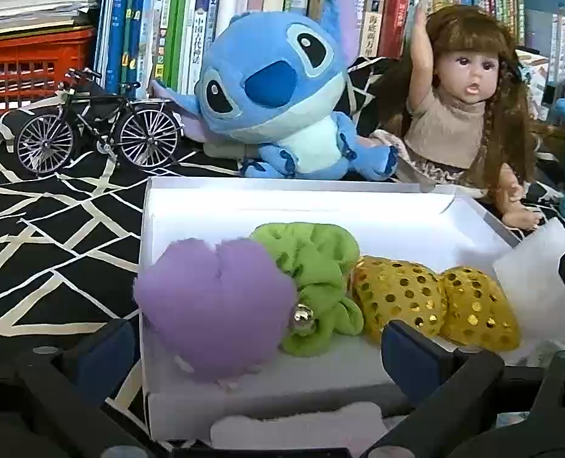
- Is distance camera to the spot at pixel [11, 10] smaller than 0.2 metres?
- no
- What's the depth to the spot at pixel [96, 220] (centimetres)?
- 35.4 centimetres
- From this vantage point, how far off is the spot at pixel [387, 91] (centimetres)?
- 51.2 centimetres
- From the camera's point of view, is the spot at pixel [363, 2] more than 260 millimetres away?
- yes
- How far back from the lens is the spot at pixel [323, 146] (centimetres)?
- 44.1 centimetres
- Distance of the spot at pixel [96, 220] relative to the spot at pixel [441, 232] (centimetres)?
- 30.8 centimetres
